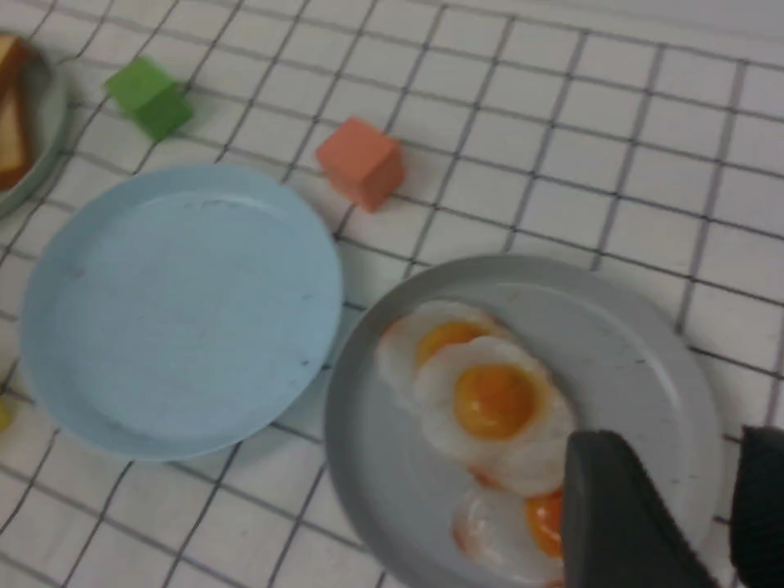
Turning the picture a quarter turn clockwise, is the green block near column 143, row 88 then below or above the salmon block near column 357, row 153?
above
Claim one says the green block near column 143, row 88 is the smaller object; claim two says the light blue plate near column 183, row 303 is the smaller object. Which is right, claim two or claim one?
claim one
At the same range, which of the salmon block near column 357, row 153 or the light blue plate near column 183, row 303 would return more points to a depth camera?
the light blue plate
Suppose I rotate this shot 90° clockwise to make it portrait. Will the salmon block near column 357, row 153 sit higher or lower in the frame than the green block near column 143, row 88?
lower
